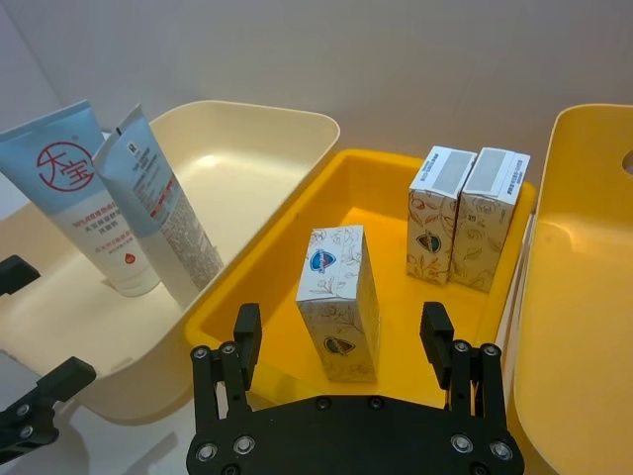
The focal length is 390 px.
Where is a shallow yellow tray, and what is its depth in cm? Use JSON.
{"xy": [361, 187], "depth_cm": 40.2}
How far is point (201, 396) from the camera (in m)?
0.130
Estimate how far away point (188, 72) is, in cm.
49.6
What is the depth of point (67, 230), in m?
0.313
